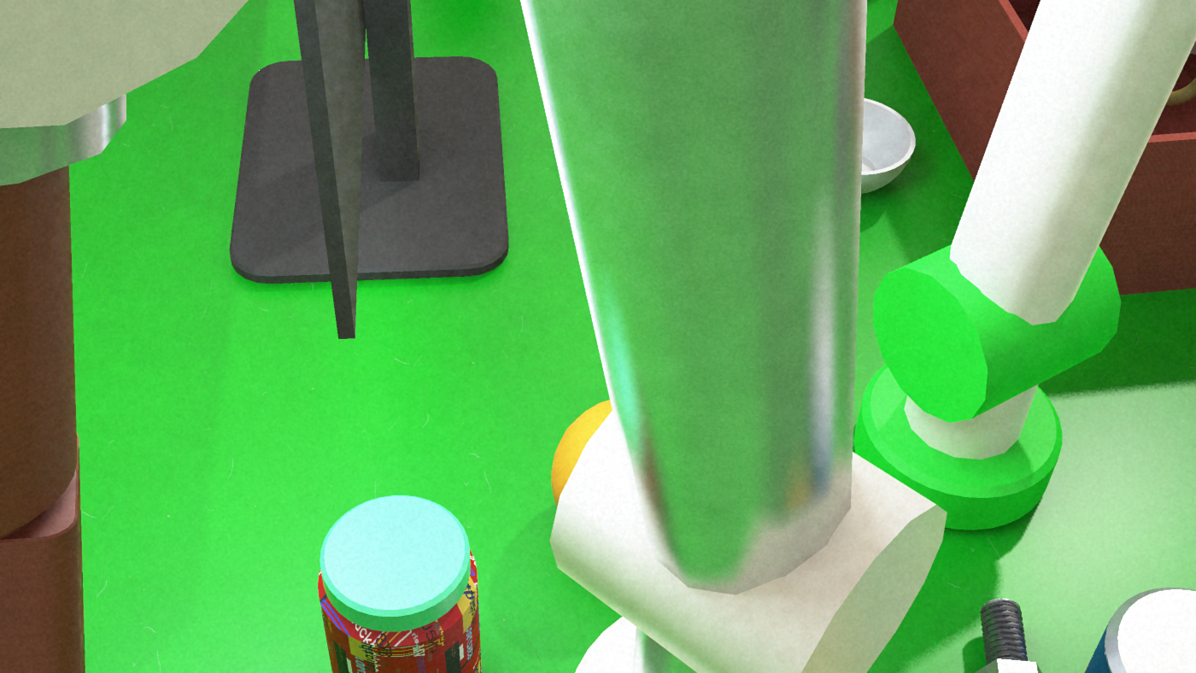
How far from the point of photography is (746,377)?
1.337 ft

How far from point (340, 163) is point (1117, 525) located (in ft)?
1.465

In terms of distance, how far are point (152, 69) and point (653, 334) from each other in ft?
0.659

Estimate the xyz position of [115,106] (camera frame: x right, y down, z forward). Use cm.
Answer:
(-7.7, -3.7, 23.8)

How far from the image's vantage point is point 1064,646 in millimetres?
739

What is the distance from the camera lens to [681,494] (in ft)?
1.546

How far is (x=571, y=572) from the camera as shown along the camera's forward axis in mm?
581

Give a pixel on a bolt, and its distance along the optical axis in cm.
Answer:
(1005, 639), 71.2 cm

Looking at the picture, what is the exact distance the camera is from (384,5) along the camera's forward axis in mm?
863

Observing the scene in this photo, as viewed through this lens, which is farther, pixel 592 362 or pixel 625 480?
pixel 592 362

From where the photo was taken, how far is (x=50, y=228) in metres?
0.238

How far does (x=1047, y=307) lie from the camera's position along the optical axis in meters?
0.696

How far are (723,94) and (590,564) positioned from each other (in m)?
0.282

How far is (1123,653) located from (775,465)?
243 millimetres

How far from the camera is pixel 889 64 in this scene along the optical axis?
1081 millimetres

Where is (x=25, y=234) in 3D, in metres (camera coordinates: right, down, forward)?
(-0.089, -0.016, 0.231)

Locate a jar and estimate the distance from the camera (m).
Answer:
(400, 590), 0.619 m

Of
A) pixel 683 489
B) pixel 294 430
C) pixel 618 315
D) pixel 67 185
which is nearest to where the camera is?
pixel 67 185
